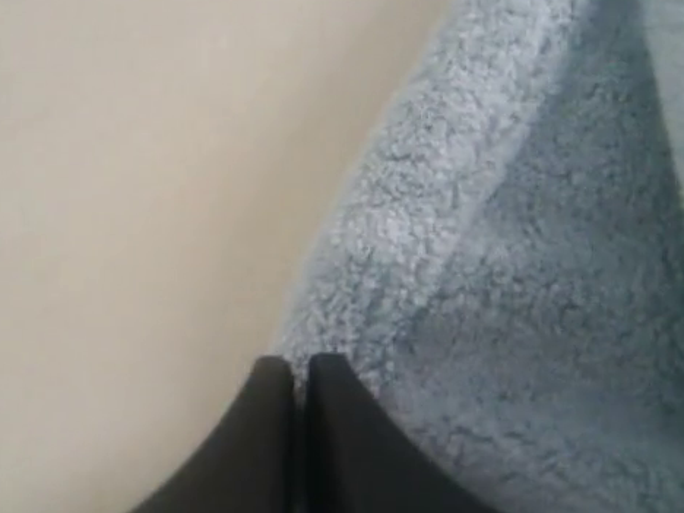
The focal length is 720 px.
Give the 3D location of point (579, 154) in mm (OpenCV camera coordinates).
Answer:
(43, -19, 135)

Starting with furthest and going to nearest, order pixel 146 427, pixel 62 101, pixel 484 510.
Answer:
pixel 62 101, pixel 146 427, pixel 484 510

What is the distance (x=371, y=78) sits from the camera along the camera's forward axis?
15.4 centimetres

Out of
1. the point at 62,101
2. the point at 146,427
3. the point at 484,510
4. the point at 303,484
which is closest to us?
the point at 484,510

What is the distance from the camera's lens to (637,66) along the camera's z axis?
0.137 m

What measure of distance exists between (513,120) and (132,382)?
0.090 metres

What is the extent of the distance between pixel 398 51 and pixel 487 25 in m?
0.023

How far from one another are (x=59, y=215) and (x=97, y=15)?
0.053 meters

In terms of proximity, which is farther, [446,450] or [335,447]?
[446,450]

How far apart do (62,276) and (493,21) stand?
103mm

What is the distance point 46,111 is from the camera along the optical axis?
169 mm

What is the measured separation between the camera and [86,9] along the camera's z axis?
0.177 meters

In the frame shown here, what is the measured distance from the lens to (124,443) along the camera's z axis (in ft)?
0.459

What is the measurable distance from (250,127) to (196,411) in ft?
0.201

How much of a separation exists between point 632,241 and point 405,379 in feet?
0.152

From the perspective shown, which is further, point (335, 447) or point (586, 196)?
point (586, 196)

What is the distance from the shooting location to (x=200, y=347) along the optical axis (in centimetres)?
14.2

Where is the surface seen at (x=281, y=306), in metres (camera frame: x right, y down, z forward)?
(-0.012, 0.010, 0.141)

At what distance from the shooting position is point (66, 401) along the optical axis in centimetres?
14.5

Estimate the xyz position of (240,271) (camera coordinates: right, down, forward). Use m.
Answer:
(-0.021, 0.003, 0.146)

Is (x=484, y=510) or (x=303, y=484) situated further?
(x=303, y=484)

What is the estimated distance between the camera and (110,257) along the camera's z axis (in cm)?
15.3

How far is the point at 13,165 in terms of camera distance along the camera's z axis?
166 millimetres
